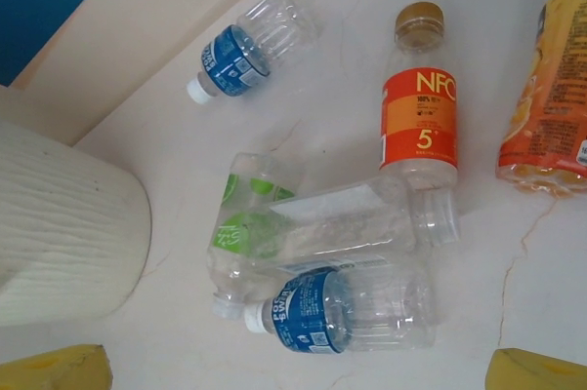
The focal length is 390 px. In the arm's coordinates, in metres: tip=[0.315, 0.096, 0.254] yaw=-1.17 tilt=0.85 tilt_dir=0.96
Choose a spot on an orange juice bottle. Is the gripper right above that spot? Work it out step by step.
Orange juice bottle: pixel (563, 88)
Going straight down, the gripper lands at: (458, 333)
Offset right in the picture ≈ 0.083 m
Offset up in the picture ≈ 0.150 m
Picture right, in the arm's axes = (cos(yaw), sin(yaw)) = (cos(-1.17), sin(-1.17)) = (0.390, -0.921)
Picture up, in the arm's axes = (-sin(yaw), cos(yaw)) = (0.921, 0.390)
Move = offset right * picture right + offset up * picture up = 0.083 * (0.390, -0.921) + 0.150 * (0.921, 0.390) = (0.171, -0.018) m
New position = tip + move = (0.315, 0.096) + (0.171, -0.018) = (0.486, 0.078) m
Length of the move = sqrt(0.171^2 + (-0.018)^2) = 0.172 m
Lined up (within 0.02 m)? 0.172 >= 0.02, so no
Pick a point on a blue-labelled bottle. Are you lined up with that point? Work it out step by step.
Blue-labelled bottle: pixel (343, 309)
Going straight down, the gripper lands at: (458, 333)
Offset right in the picture ≈ -0.074 m
Offset up in the picture ≈ 0.018 m
Picture right, in the arm's axes = (cos(yaw), sin(yaw)) = (cos(-1.17), sin(-1.17)) = (0.390, -0.921)
Picture up, in the arm's axes = (-sin(yaw), cos(yaw)) = (0.921, 0.390)
Move = offset right * picture right + offset up * picture up = -0.074 * (0.390, -0.921) + 0.018 * (0.921, 0.390) = (-0.012, 0.075) m
New position = tip + move = (0.315, 0.096) + (-0.012, 0.075) = (0.303, 0.171) m
Length of the move = sqrt((-0.012)^2 + 0.075^2) = 0.076 m
Lined up (within 0.02 m)? 0.076 >= 0.02, so no
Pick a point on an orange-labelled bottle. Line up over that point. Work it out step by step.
Orange-labelled bottle: pixel (420, 103)
Going straight down, the gripper lands at: (458, 333)
Offset right in the picture ≈ -0.002 m
Offset up in the picture ≈ 0.166 m
Picture right, in the arm's axes = (cos(yaw), sin(yaw)) = (cos(-1.17), sin(-1.17)) = (0.390, -0.921)
Picture up, in the arm's axes = (-sin(yaw), cos(yaw)) = (0.921, 0.390)
Move = offset right * picture right + offset up * picture up = -0.002 * (0.390, -0.921) + 0.166 * (0.921, 0.390) = (0.152, 0.067) m
New position = tip + move = (0.315, 0.096) + (0.152, 0.067) = (0.467, 0.163) m
Length of the move = sqrt(0.152^2 + 0.067^2) = 0.166 m
Lined up already (within 0.02 m)? 0.166 >= 0.02, so no
